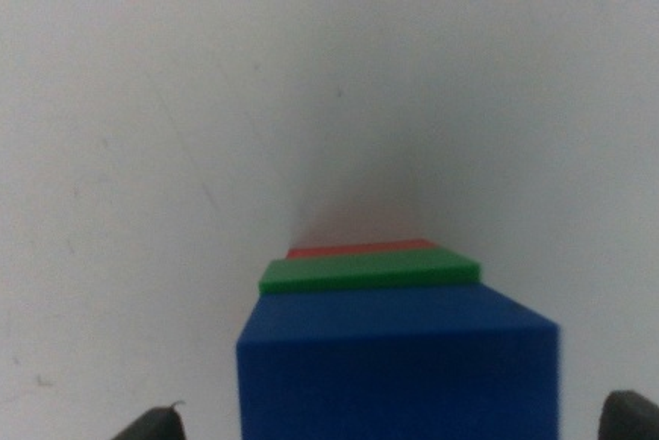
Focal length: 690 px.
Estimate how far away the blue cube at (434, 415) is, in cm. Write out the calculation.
Actual span ≈ 7.0 cm
Endpoints: (241, 415), (558, 415)
Span in pixels = 558 − 241 = 317 px
Distance = focal length × actual span / span in pixels = 690 × 7.0 / 317 = 15.2 cm
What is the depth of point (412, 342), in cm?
14.0
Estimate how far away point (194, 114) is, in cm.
23.2
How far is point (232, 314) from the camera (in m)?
0.24
